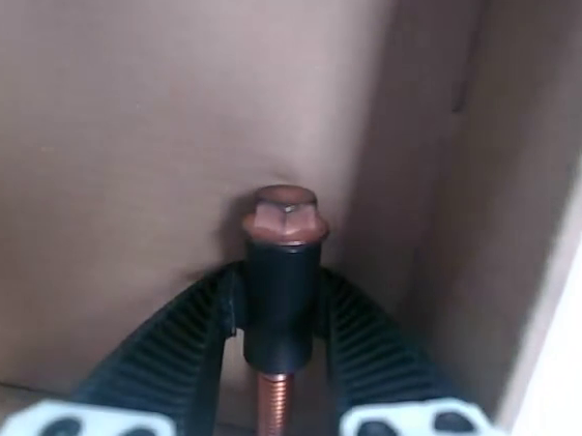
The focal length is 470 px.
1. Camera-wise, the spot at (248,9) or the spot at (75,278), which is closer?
spot at (248,9)
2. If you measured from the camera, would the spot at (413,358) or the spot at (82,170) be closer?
spot at (413,358)
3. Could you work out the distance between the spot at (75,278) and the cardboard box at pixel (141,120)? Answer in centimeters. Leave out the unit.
4.9
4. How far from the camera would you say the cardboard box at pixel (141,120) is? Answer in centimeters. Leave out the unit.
11.9
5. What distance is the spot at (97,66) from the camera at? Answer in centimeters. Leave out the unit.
11.6
